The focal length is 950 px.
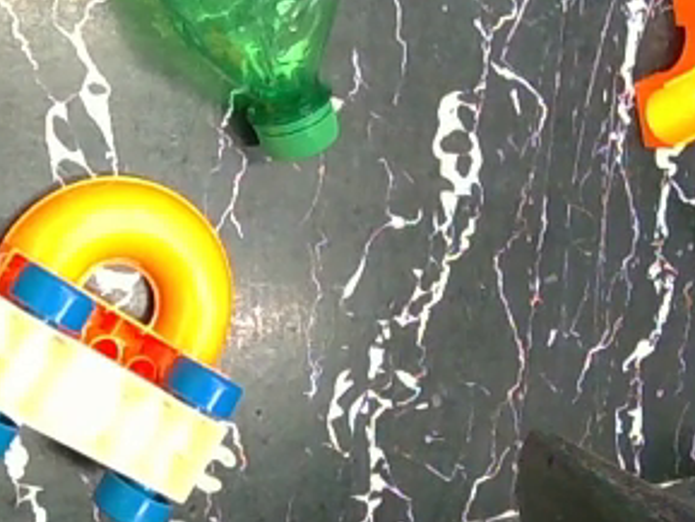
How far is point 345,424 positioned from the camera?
1.344ft

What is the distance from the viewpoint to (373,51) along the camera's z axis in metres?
0.388

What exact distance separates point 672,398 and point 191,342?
0.287 m

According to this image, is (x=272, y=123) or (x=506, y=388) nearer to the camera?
(x=272, y=123)

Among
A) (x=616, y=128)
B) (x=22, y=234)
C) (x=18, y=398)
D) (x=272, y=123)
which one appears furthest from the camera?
(x=616, y=128)

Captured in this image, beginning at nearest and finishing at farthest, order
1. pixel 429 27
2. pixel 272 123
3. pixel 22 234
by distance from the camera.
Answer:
1. pixel 22 234
2. pixel 272 123
3. pixel 429 27

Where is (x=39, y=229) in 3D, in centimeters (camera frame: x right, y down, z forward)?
(-10.6, -1.1, 31.7)

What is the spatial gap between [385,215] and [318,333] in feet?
0.187

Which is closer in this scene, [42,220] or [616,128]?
[42,220]

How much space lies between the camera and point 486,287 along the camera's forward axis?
1.434 ft

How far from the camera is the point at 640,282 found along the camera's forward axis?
487 millimetres

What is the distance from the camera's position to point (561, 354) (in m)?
0.468

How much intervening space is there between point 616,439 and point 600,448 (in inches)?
0.46

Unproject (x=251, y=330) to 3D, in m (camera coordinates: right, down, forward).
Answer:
(-0.039, 0.029, 0.379)

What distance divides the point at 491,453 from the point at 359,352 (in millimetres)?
96

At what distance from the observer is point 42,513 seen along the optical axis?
1.133 ft

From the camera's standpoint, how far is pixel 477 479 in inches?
17.90

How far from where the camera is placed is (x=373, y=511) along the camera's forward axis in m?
0.426

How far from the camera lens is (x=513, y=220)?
1.439 feet

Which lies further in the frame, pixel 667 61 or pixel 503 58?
pixel 667 61

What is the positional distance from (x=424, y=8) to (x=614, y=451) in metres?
0.250

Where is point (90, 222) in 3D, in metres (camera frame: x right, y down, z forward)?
(-0.089, -0.013, 0.323)

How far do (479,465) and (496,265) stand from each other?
9.7 centimetres
